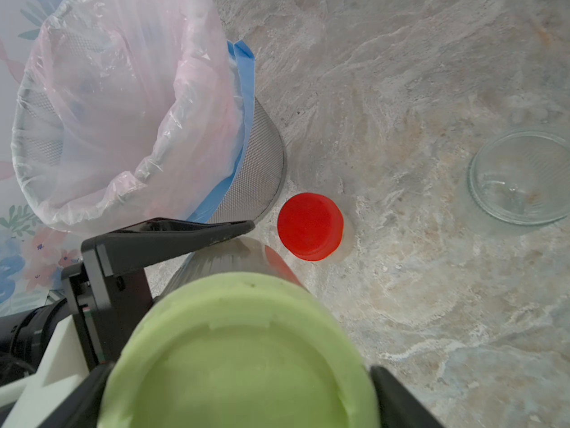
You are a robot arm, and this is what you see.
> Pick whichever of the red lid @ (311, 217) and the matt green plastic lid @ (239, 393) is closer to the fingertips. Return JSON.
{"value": "matt green plastic lid"}
